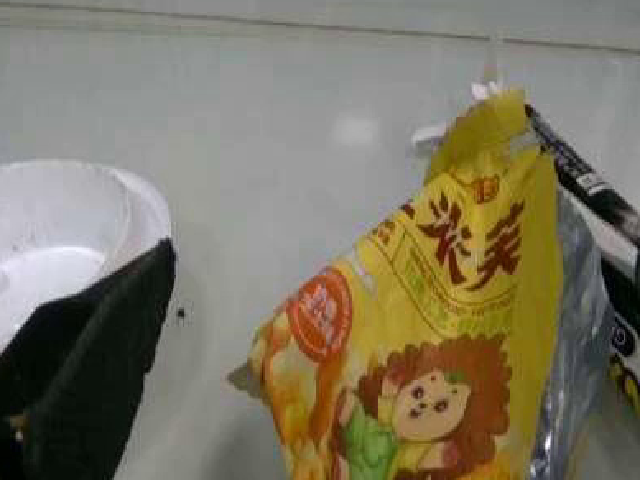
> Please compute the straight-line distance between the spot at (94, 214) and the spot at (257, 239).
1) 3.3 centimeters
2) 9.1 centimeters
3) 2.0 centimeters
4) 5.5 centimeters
4
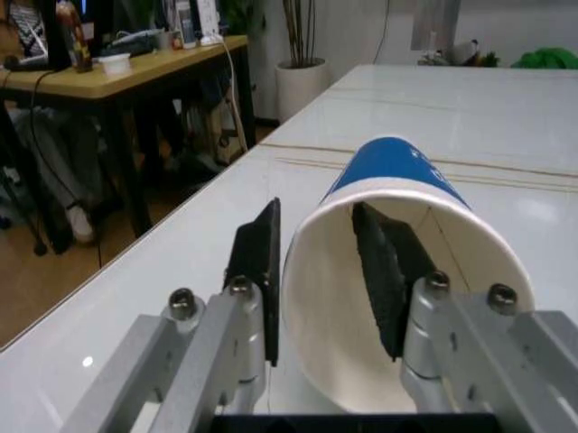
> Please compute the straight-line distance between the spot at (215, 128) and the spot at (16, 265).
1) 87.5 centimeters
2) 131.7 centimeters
2
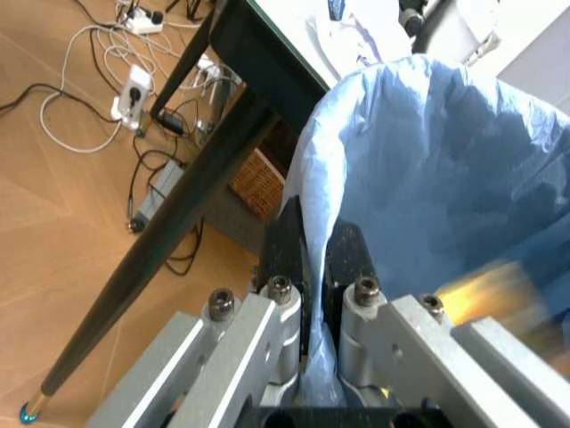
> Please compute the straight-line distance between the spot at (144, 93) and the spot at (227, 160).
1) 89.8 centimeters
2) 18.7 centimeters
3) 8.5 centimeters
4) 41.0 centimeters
1
